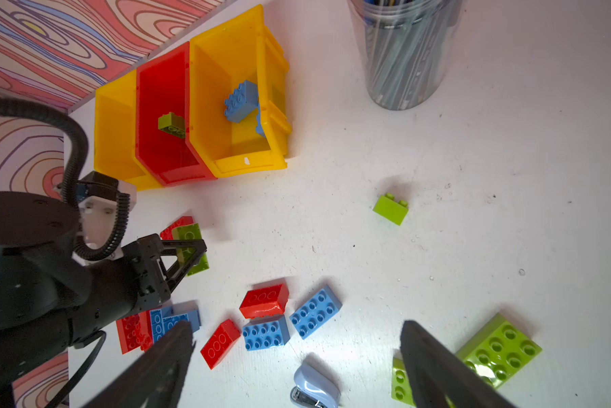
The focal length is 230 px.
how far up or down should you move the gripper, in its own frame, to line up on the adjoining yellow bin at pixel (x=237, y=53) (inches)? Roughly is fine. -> Up by 5 in
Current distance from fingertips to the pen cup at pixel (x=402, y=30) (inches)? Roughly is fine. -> 8 in
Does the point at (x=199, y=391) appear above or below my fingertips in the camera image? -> Below
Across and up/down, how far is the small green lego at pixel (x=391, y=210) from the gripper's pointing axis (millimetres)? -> Right by 109 mm, down by 30 mm
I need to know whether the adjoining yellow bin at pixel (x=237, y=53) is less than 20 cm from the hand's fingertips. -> No
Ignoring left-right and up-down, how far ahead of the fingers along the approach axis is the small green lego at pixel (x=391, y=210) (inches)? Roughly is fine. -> 6 in
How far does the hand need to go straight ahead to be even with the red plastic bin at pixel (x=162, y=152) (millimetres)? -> 329 mm
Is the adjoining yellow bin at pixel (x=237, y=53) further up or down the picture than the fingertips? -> Up
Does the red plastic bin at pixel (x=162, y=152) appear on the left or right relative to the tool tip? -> Left
